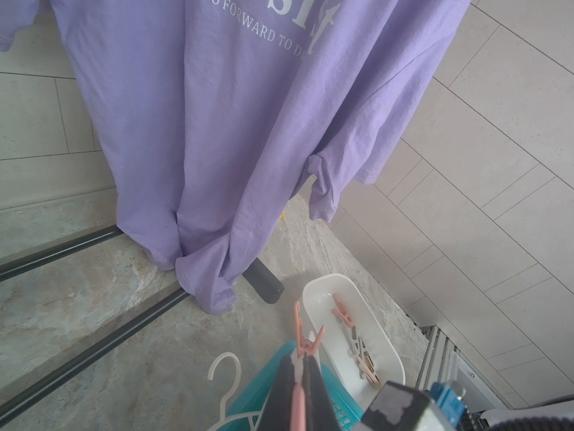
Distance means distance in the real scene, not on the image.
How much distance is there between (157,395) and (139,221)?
0.246 m

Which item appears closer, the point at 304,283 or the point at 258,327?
the point at 258,327

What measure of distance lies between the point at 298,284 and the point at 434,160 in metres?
0.445

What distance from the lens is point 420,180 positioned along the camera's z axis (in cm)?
62.0

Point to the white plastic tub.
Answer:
[312,298]

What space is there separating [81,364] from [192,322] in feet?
0.461

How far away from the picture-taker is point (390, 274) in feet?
2.410

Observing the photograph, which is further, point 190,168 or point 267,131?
point 190,168

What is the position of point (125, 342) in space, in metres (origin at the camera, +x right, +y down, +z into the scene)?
(-0.231, 0.171, 0.351)

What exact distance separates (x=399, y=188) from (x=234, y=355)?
0.558m

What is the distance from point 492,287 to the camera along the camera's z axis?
1.892ft

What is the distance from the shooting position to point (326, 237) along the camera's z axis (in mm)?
704

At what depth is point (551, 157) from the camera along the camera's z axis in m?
0.466

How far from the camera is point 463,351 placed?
2.151 ft

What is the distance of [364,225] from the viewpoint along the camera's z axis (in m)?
0.747

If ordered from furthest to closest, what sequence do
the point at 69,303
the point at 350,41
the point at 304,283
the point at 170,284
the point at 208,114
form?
the point at 304,283 > the point at 170,284 > the point at 69,303 > the point at 208,114 > the point at 350,41

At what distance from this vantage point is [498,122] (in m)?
0.504

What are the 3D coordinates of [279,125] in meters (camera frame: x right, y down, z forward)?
(-0.008, -0.092, 0.270)
